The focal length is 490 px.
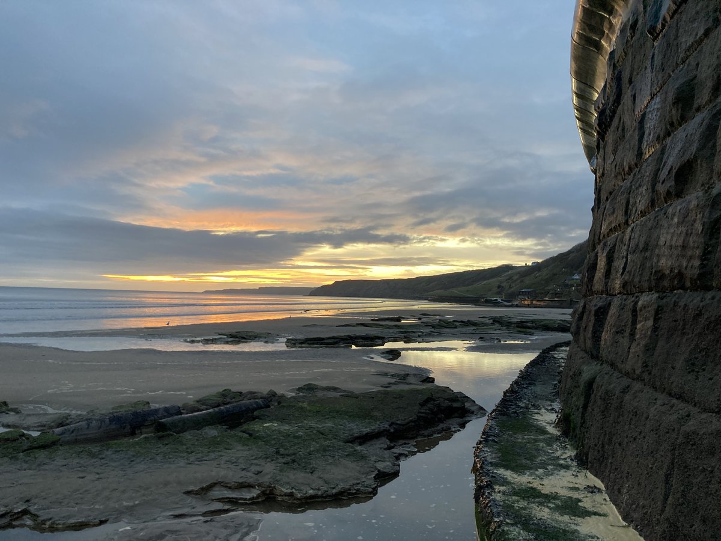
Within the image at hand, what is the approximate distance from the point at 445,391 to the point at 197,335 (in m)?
20.4

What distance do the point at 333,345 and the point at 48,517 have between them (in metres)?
17.9

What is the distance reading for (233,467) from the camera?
6273 mm

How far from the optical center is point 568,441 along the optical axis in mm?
5586

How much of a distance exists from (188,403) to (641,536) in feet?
27.1

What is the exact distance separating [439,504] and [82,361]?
14584 mm

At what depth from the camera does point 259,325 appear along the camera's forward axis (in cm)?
3534

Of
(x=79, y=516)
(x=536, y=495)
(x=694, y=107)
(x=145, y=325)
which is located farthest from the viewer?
(x=145, y=325)

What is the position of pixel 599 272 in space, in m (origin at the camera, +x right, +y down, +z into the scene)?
(2.86, 0.03, 5.91)

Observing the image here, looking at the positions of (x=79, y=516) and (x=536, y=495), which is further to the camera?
(x=79, y=516)

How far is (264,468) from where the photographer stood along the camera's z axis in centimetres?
626

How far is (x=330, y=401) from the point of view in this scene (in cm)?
973

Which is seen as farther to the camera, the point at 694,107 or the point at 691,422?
the point at 694,107

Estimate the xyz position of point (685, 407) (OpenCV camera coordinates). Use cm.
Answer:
(195, 82, 296)

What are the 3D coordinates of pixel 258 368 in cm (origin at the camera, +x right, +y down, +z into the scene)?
(-314, 299, 1514)

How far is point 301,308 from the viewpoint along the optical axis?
77312 mm

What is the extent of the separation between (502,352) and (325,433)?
1400 cm

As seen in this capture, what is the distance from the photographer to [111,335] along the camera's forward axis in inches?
1051

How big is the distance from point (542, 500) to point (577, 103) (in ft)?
25.1

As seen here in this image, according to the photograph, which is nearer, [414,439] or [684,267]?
[684,267]

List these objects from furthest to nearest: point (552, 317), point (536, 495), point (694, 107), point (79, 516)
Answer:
point (552, 317)
point (79, 516)
point (536, 495)
point (694, 107)

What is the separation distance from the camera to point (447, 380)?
1338cm

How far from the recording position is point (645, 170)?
14.6ft
